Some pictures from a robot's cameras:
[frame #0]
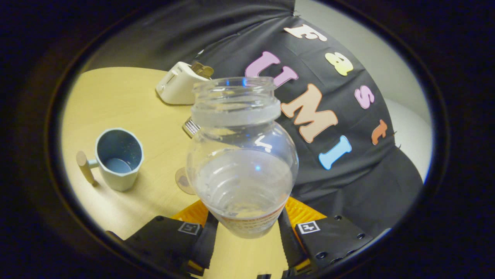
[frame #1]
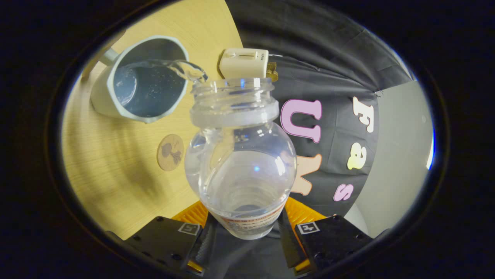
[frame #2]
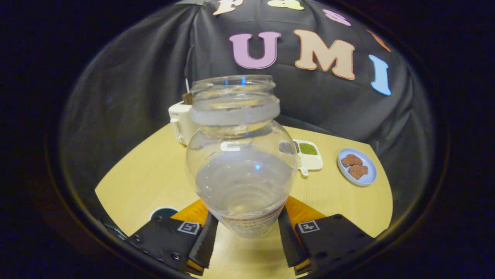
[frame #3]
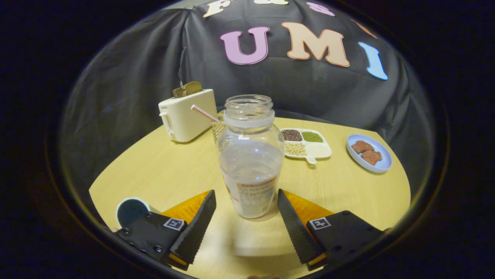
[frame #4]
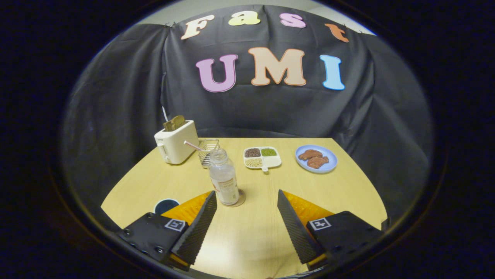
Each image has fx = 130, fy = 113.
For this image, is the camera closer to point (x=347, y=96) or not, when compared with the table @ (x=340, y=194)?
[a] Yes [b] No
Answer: b
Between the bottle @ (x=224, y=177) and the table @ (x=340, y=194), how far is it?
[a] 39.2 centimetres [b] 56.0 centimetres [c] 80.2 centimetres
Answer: a
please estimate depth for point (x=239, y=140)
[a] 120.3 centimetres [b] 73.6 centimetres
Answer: b
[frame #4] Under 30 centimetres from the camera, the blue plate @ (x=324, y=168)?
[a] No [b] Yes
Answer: a
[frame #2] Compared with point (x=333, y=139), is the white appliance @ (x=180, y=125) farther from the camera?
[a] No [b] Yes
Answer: a
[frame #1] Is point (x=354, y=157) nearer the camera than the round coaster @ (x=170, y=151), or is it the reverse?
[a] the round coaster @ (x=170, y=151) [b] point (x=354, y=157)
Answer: a
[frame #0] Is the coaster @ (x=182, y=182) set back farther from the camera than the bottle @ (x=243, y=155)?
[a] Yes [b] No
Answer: a
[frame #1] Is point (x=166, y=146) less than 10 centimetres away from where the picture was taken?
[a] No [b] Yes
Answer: a
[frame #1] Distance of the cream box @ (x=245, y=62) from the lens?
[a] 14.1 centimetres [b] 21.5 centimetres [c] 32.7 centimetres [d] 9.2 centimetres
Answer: c
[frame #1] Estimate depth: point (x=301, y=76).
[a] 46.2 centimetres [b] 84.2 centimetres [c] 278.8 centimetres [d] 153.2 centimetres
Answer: b
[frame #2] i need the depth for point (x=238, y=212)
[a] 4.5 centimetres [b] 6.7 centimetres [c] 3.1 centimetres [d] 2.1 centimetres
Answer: b
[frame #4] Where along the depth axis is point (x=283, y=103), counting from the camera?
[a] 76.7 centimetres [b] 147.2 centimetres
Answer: a
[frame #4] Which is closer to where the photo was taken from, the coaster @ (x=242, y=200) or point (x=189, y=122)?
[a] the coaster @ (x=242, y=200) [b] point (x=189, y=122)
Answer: a
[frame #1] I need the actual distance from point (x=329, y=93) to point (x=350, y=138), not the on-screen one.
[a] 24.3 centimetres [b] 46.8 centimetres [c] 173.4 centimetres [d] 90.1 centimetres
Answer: b
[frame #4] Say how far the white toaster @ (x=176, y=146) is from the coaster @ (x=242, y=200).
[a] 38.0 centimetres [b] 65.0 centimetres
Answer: a
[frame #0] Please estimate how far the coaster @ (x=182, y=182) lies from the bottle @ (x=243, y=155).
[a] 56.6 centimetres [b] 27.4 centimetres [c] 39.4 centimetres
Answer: b
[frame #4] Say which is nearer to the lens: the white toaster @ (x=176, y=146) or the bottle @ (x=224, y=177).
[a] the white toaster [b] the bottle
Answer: b
